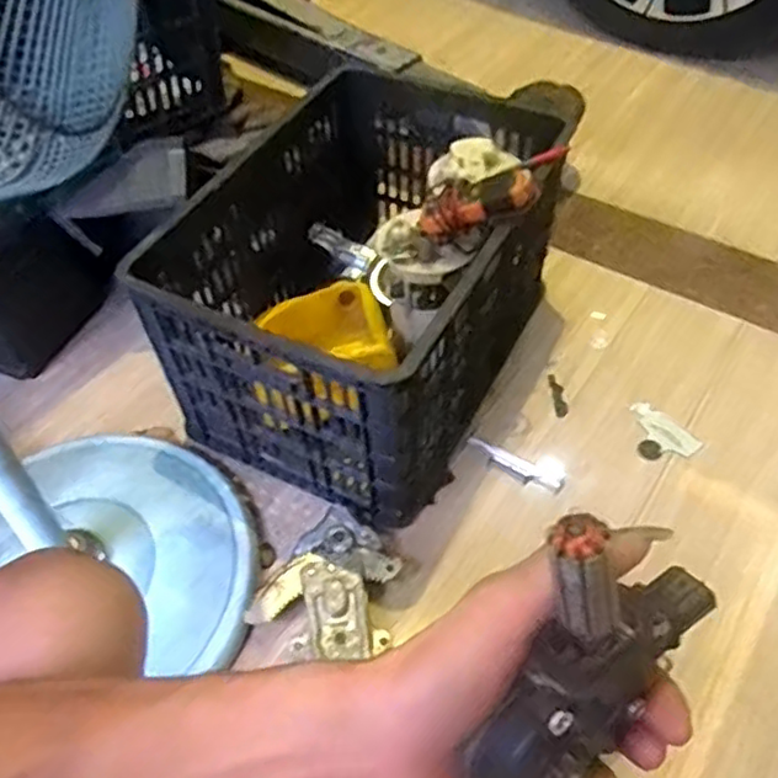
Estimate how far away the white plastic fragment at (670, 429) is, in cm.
98.6
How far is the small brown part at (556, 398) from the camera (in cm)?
102.8
